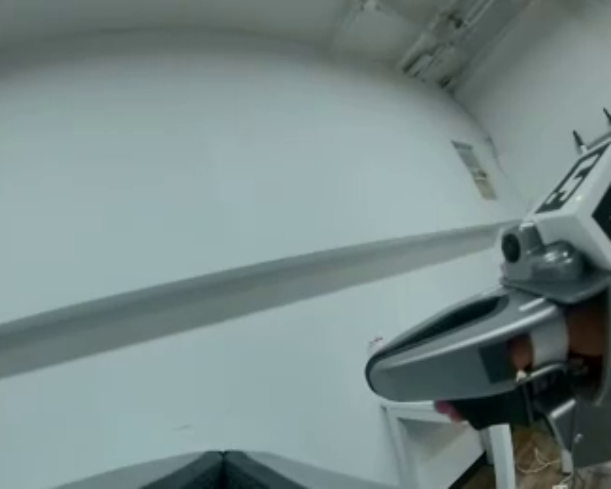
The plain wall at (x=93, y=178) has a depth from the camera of ninety-one centimetres.
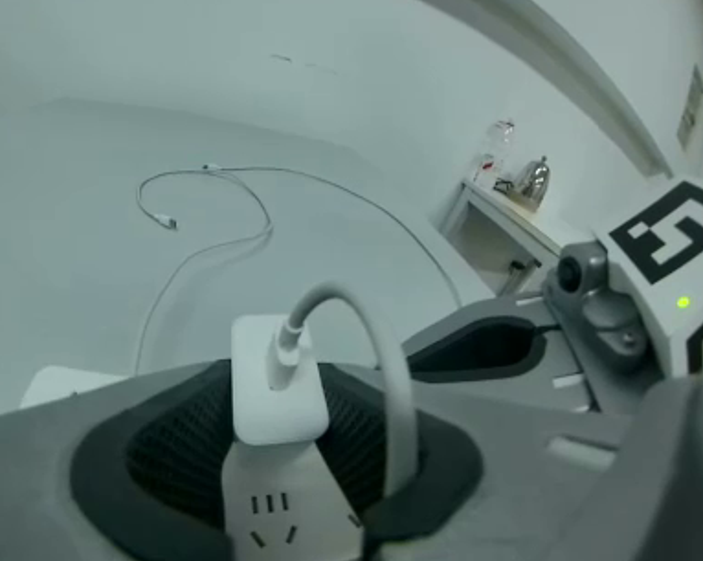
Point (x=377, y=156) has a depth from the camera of one hundred two centimetres.
